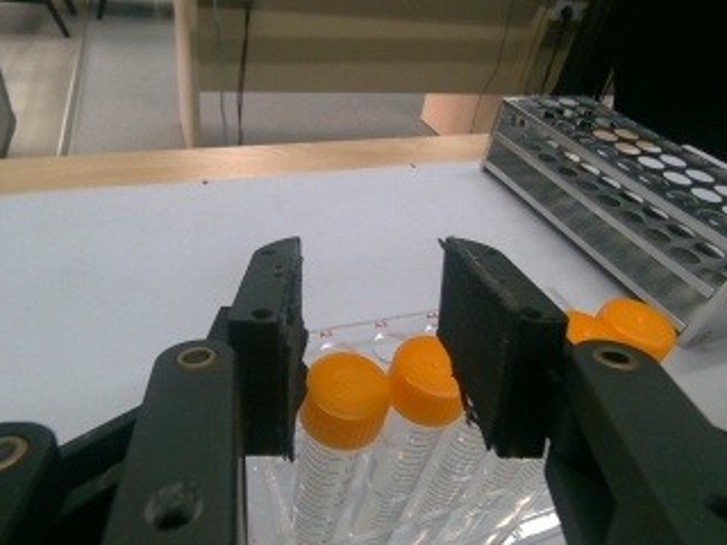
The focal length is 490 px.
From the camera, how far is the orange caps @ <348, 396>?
11.2 centimetres

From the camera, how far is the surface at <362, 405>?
11.1 centimetres

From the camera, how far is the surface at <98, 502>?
6.1 centimetres

